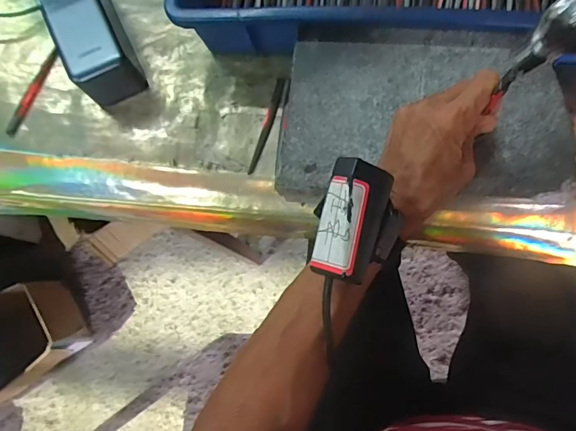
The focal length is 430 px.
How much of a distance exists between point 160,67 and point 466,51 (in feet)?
0.981

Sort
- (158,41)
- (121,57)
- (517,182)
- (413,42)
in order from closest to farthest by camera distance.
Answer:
(517,182), (413,42), (121,57), (158,41)

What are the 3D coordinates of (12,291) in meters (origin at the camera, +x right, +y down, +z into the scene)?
(-0.480, 0.137, 0.822)

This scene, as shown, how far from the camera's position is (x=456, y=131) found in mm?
256

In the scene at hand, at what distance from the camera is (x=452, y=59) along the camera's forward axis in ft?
1.178

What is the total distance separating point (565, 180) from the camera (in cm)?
32.3

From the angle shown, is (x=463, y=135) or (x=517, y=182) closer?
(x=463, y=135)

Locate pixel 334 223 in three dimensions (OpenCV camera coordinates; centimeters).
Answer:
(2.8, 0.5, 24.3)

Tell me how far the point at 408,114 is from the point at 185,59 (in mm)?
273

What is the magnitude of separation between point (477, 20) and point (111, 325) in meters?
0.897

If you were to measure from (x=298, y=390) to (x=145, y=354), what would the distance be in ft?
2.516

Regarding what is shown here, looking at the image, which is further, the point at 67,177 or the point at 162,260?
the point at 162,260

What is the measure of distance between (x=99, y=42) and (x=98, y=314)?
0.689m

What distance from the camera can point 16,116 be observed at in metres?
0.468

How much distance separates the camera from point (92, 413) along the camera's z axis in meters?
0.926

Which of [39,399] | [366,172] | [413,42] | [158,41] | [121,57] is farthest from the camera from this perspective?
[39,399]

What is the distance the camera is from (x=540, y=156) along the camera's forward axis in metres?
0.330

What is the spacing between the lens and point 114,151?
44.6 cm

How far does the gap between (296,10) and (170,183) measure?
0.654 feet

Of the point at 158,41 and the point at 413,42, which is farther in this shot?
the point at 158,41

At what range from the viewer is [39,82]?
472 mm

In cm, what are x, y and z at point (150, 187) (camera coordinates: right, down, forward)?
(-13.1, -2.6, 44.4)

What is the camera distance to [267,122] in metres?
0.432
